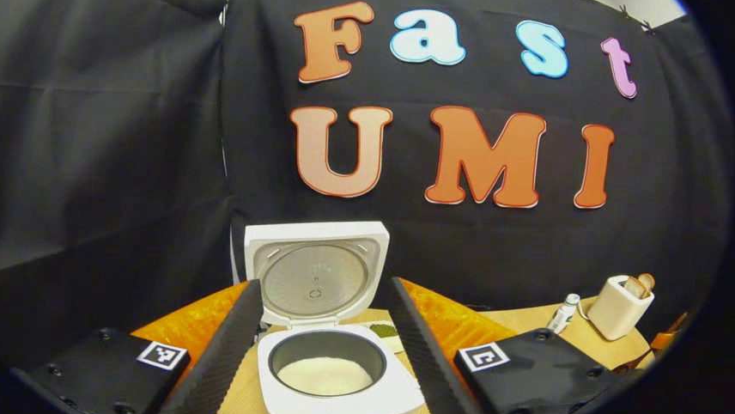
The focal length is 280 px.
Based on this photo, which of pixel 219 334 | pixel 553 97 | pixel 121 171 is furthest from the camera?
pixel 553 97

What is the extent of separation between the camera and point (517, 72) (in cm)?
66.2

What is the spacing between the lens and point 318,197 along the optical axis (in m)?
0.867

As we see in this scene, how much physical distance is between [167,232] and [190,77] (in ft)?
1.863

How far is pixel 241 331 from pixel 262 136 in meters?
0.879

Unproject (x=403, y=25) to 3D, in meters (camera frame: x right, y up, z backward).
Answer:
(0.143, 0.639, -0.686)

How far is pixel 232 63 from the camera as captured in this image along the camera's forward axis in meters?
0.785

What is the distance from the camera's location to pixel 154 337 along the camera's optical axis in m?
0.074

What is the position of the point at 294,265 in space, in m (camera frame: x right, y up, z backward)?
(-0.112, -0.109, -0.418)

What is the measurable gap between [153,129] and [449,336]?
0.816m

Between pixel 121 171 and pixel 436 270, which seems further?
pixel 436 270

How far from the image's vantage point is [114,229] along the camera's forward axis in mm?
457

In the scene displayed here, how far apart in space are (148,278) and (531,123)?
48.23 inches

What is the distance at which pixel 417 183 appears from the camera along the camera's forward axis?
795 millimetres

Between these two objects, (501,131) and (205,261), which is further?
(205,261)

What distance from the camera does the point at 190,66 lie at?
0.638 metres

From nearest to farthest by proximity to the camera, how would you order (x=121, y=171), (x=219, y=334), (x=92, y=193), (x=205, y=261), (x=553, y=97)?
1. (x=219, y=334)
2. (x=92, y=193)
3. (x=121, y=171)
4. (x=553, y=97)
5. (x=205, y=261)

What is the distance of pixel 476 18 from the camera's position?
63.8 cm

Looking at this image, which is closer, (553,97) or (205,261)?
(553,97)

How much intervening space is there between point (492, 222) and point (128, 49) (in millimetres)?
1194

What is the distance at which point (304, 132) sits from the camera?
0.817 m

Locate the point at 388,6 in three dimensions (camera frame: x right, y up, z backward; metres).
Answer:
(0.102, 0.734, -0.673)

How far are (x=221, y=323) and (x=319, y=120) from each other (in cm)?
79.0
